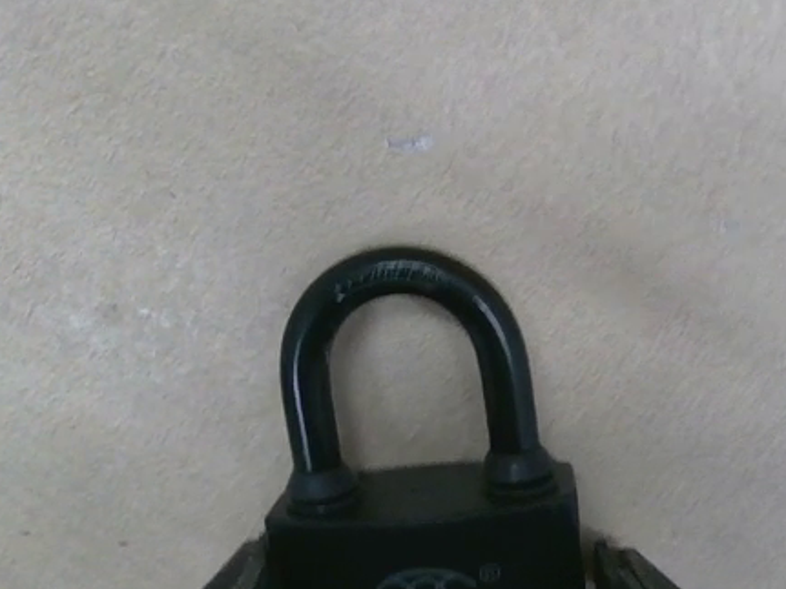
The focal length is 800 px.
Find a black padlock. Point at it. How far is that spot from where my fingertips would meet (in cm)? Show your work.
Where the fingertips would meet: pixel (454, 541), depth ≈ 14.8 cm
Black padlock: pixel (425, 553), depth ≈ 12.8 cm
Ahead = object depth - fingertip depth = 12.8 - 14.8 = -2.0 cm
Right of the fingertips ≈ -0.4 cm
Down from the fingertips ≈ -0.2 cm
Straight-line distance = √(ahead² + right² + down²) = √((-2.0)² + (-0.4)² + (-0.2)²) = 2.0 cm
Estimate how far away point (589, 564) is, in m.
0.154
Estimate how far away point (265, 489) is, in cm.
15.2
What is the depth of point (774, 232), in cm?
13.3
